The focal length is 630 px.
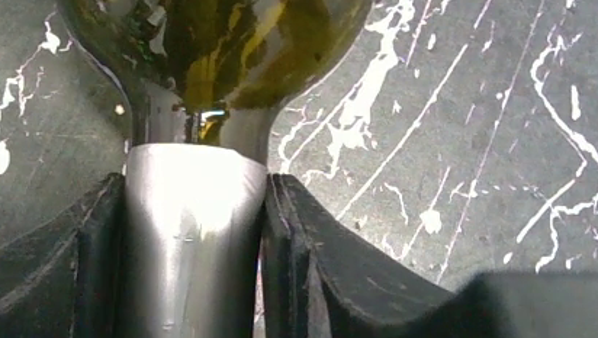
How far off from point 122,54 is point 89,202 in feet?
0.101

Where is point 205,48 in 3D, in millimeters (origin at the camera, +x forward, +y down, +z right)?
(120, -23, -18)

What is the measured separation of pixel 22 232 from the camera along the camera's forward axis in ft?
0.553

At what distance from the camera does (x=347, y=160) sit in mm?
194

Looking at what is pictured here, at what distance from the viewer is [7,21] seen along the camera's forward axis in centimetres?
17.3

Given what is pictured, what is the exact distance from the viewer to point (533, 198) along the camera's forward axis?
207 millimetres

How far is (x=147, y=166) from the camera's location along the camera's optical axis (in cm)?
12.1

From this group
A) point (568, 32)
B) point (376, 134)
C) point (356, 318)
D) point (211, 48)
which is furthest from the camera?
point (568, 32)

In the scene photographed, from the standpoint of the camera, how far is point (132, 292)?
0.117 meters

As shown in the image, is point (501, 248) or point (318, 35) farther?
point (501, 248)

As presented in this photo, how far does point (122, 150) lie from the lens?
0.177m

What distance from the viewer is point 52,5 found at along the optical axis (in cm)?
17.7

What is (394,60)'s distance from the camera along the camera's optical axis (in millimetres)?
201

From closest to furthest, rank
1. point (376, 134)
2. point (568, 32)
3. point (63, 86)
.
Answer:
point (63, 86) < point (376, 134) < point (568, 32)

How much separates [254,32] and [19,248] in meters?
0.058

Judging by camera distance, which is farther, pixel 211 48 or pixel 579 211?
pixel 579 211

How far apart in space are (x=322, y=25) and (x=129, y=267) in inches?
2.41

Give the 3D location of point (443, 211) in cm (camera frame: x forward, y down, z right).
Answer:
(20.0, 1.2, 4.3)

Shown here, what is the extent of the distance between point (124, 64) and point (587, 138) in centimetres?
15.7

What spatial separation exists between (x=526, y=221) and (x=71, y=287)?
0.511 ft

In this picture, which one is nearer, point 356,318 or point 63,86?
point 356,318

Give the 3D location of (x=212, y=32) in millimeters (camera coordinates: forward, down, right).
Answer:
(119, -26, -17)

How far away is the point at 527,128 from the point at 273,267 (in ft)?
0.419
